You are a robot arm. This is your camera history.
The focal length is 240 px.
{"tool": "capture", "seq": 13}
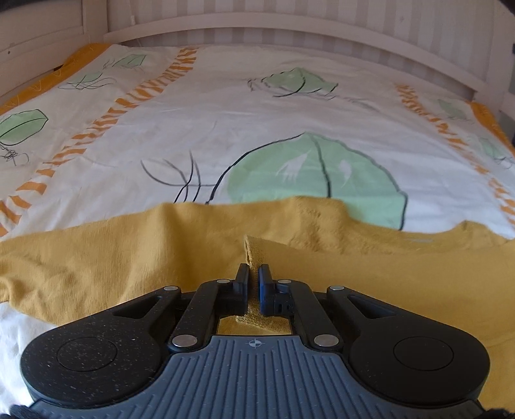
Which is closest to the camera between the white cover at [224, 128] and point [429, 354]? point [429, 354]
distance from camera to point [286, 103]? 0.457 m
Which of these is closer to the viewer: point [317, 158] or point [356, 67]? point [317, 158]
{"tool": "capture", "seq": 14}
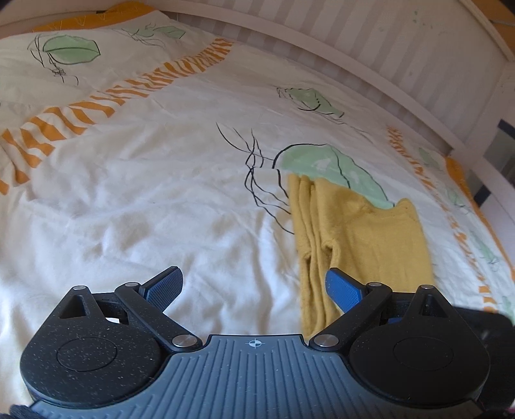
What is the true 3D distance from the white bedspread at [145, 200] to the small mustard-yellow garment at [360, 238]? 0.237 m
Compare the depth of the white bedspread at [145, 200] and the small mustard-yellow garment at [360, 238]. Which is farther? the small mustard-yellow garment
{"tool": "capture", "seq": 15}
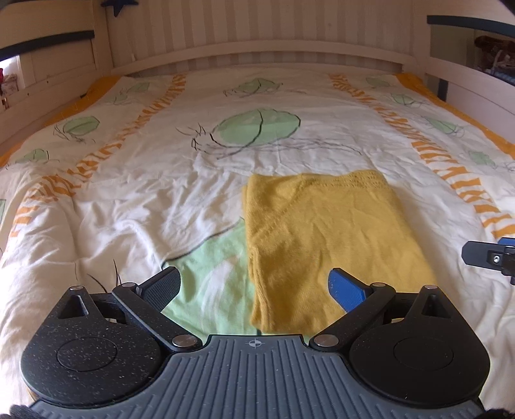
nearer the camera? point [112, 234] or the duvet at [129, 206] point [112, 234]
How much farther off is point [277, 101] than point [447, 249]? 0.507 m
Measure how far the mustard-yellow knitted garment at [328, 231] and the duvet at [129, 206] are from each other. 0.286 m
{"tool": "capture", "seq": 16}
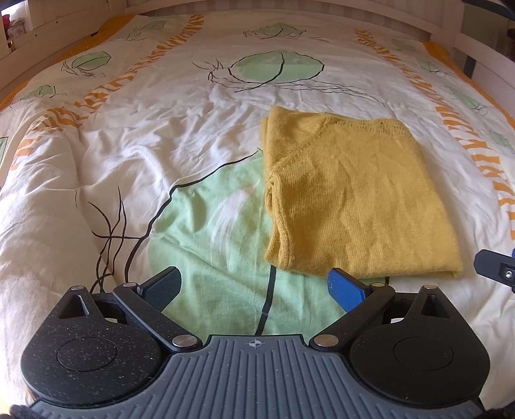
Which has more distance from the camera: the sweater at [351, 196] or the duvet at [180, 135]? the duvet
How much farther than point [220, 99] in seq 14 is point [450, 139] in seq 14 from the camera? 0.452 m
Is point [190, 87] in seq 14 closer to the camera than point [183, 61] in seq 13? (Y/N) Y
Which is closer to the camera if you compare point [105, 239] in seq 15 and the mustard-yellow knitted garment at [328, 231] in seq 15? the mustard-yellow knitted garment at [328, 231] in seq 15
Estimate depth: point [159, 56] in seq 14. 0.481 m
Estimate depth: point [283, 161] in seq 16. 0.213 m
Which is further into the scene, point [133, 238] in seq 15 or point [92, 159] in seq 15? point [92, 159] in seq 15
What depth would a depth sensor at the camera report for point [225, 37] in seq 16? 0.696 m
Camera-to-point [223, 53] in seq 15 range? 1.031 m
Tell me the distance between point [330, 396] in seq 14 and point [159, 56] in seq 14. 0.683 m
